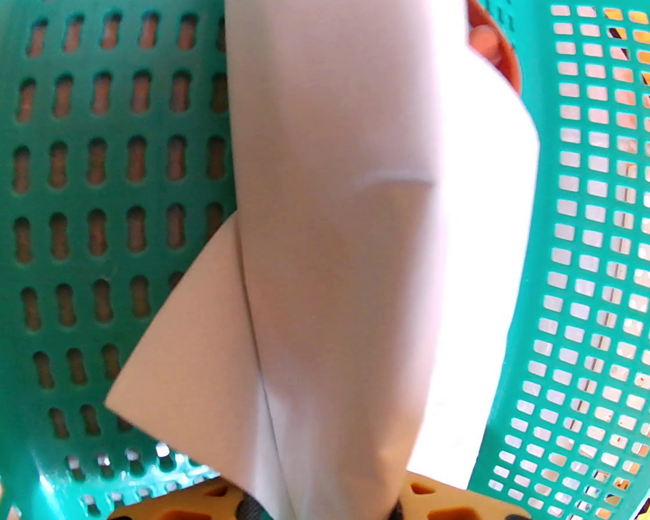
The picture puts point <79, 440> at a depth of 7.6 cm.
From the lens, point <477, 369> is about 10.5 cm away.
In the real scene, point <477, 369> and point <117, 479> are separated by 10.9 cm, point to point.
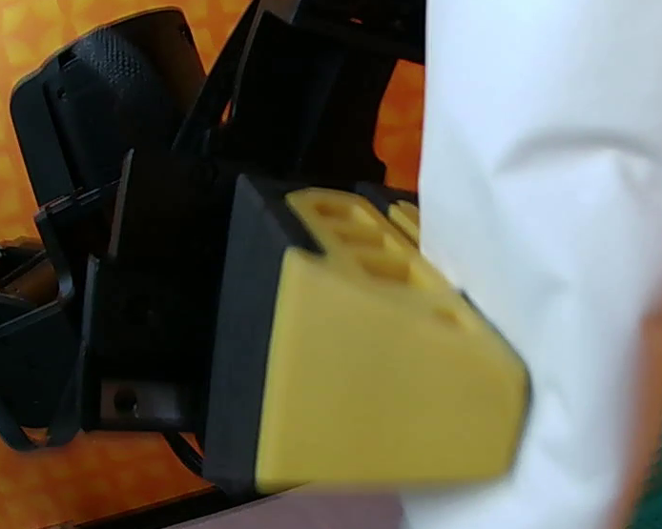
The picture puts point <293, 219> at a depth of 10.0 cm.
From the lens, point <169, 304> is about 13.7 cm away.
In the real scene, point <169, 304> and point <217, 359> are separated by 3.1 cm, point to point.
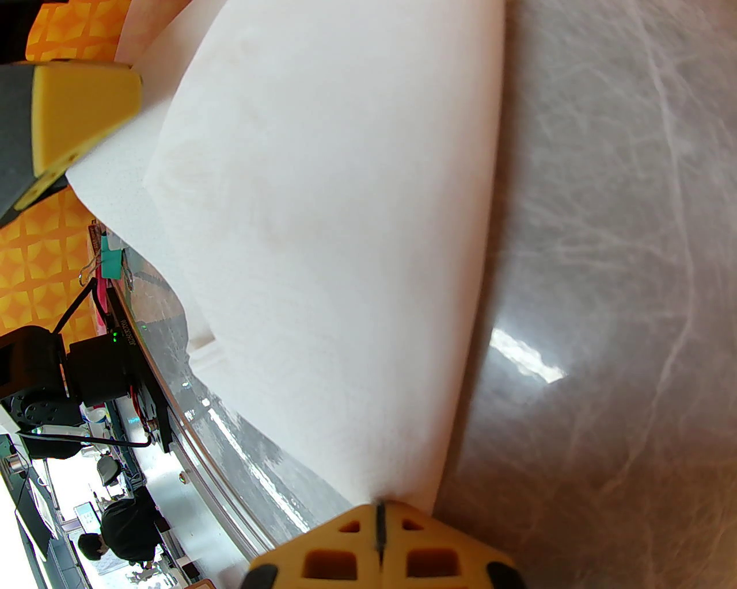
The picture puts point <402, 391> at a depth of 7.4 cm.
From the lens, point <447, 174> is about 6.1 cm away.
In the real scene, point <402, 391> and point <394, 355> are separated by 0.8 cm, point to point.
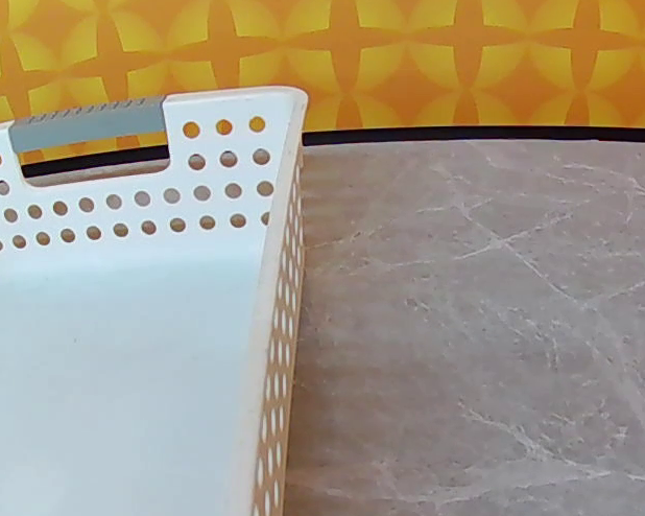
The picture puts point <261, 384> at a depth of 15.4 cm.
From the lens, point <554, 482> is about 21.8 cm away.
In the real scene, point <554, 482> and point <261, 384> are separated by 12.0 cm, point to point.
